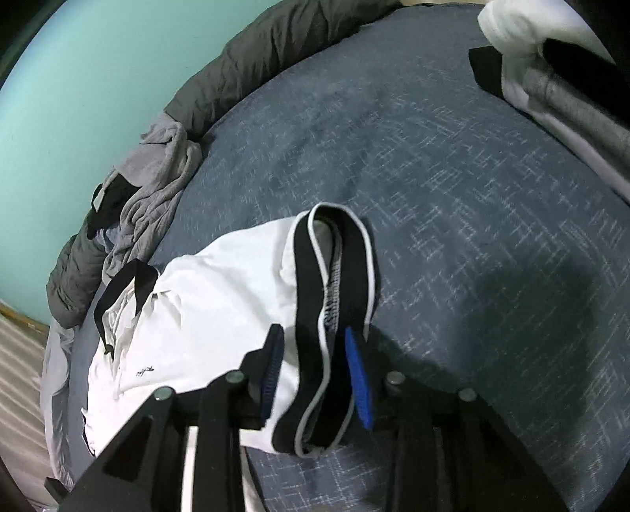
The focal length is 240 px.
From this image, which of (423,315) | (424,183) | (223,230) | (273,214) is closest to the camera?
(423,315)

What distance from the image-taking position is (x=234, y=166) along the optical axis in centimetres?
34.3

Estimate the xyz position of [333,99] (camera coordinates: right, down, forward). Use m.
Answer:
(0.025, -0.233, 0.275)

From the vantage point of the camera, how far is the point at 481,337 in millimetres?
92

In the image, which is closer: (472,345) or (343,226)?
(472,345)

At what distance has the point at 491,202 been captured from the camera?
0.112m

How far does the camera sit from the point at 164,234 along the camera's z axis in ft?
1.321

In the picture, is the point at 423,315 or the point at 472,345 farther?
the point at 423,315

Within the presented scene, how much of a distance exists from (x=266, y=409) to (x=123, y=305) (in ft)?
1.395

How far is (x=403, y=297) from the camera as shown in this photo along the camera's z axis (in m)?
0.125

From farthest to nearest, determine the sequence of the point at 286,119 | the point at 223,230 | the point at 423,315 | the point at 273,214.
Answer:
the point at 286,119
the point at 223,230
the point at 273,214
the point at 423,315

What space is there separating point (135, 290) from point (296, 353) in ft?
1.005

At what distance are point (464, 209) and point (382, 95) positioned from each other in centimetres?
19.3

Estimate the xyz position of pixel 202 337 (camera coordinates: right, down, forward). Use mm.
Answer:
(-90, 56, 174)

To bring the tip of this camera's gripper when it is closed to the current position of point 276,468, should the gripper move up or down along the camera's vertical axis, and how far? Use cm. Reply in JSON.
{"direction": "down", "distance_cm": 8.9}

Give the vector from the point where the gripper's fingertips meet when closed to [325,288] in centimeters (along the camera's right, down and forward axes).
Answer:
(0.5, -2.5, 0.6)

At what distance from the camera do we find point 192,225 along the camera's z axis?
0.329 m

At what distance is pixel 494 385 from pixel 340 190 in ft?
0.556

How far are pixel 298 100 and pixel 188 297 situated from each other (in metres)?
0.358

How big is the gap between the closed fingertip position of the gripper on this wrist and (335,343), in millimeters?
12

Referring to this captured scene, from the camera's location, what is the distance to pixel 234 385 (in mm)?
74

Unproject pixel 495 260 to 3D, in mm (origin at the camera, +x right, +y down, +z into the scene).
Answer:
(94, -4, 100)

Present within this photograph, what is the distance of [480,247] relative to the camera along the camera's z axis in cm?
10.8

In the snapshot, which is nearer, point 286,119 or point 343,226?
point 343,226

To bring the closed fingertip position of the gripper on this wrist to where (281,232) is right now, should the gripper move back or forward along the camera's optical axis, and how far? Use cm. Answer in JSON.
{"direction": "forward", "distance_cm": 4.2}

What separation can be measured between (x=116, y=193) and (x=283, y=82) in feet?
1.891

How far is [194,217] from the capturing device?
338 mm
